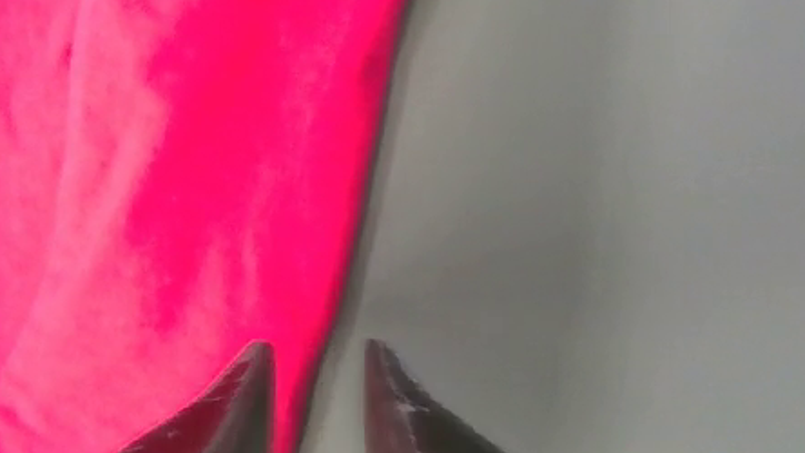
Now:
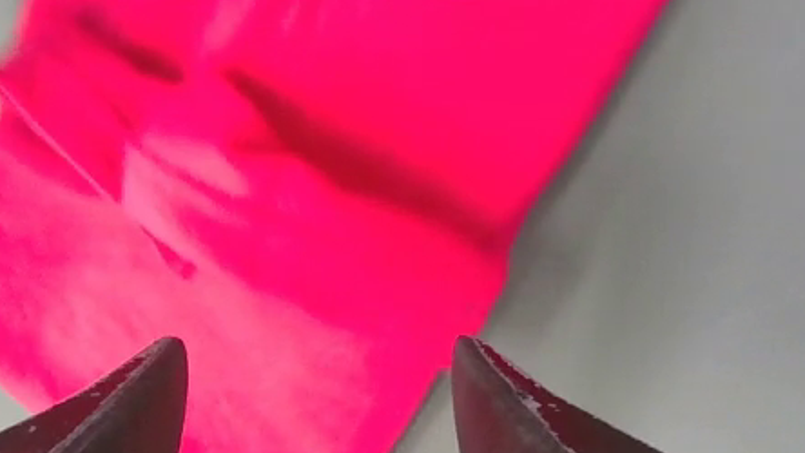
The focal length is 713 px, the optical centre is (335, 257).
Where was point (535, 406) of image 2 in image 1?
on the gripper
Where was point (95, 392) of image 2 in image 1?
on the gripper
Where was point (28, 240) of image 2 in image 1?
out of view
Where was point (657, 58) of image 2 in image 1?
out of view
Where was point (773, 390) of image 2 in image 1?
out of view
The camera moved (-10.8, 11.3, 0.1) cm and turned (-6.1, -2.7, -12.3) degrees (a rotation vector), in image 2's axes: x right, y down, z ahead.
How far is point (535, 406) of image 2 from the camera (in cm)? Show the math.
Match in image 1: it moves with the camera, so can't triangulate
Depth by eye ≈ 10.4 cm
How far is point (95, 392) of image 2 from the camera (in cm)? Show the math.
Match in image 1: it moves with the camera, so can't triangulate
Depth by eye ≈ 10.9 cm
